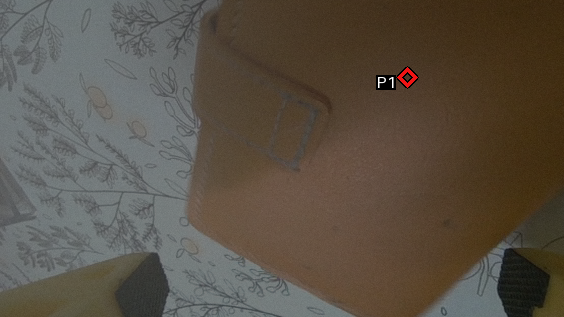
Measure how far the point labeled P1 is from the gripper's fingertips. about 50mm
